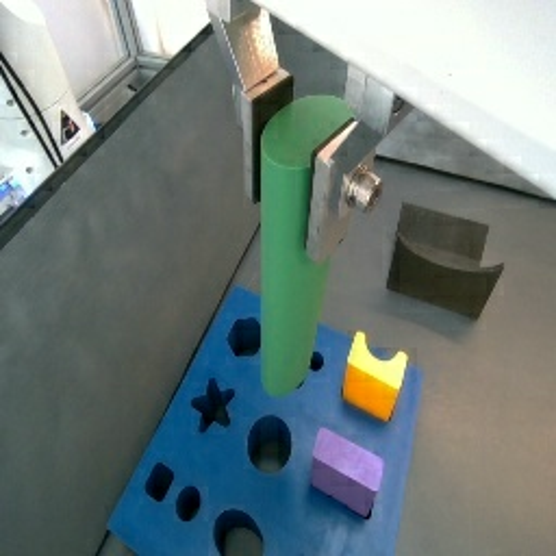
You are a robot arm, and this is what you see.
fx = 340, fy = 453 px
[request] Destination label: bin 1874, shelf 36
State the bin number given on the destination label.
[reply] The bin number is 1874.
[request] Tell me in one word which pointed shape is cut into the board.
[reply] Star
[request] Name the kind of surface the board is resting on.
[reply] The board is resting on a flat grey surface.
[request] what is the distance from camera to the purple block located at [348, 468] minus the distance to the point at [268, 105]
(Unit: mm)
[reply] 127
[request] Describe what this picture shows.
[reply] A metal gripper holds a green cylinder above a blue board with shaped holes, with yellow and purple blocks sitting in the board and a dark grey curved piece nearby.
